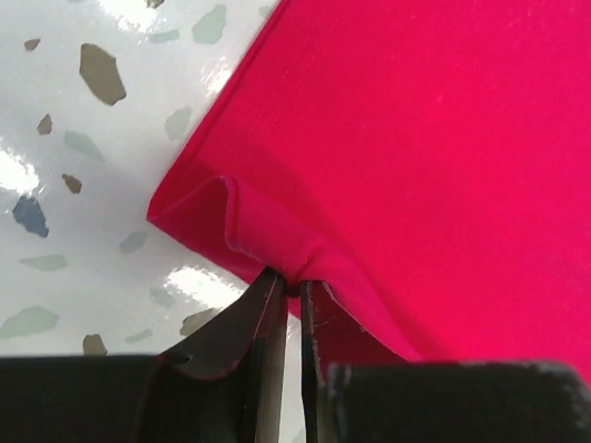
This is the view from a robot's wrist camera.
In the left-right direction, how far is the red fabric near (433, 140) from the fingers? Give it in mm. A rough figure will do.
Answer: About 64 mm right, I think.
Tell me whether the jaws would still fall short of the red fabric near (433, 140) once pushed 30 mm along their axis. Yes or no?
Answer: yes
